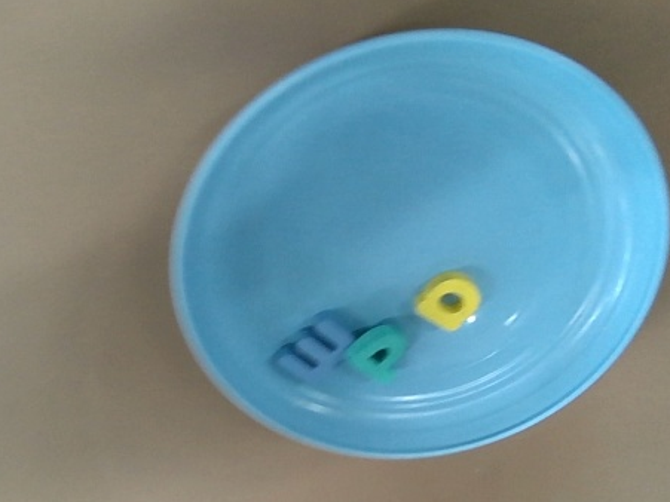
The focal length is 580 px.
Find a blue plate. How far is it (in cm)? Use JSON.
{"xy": [569, 132], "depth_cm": 21.1}
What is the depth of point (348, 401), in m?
0.289
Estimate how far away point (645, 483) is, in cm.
34.0
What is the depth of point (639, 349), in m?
0.282
